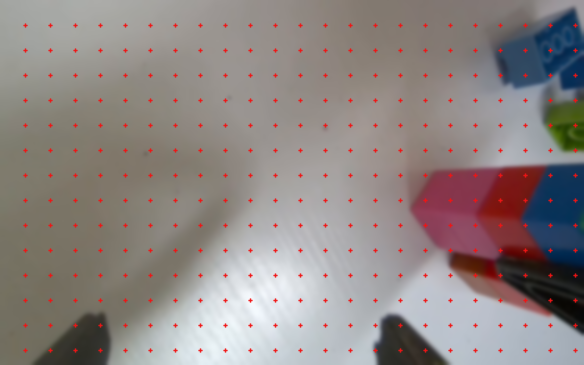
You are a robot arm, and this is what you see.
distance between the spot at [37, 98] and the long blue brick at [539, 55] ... 28.0 cm
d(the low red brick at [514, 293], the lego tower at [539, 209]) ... 5.3 cm
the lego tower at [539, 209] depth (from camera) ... 15.9 cm
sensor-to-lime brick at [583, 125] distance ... 26.6 cm
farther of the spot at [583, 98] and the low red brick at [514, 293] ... The spot at [583, 98]
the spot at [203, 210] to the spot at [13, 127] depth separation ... 3.8 cm
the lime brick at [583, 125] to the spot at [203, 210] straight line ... 27.8 cm
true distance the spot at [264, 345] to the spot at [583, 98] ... 32.6 cm
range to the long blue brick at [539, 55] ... 22.8 cm
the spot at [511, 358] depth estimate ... 25.7 cm
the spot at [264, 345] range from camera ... 15.9 cm
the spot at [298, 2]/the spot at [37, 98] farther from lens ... The spot at [298, 2]
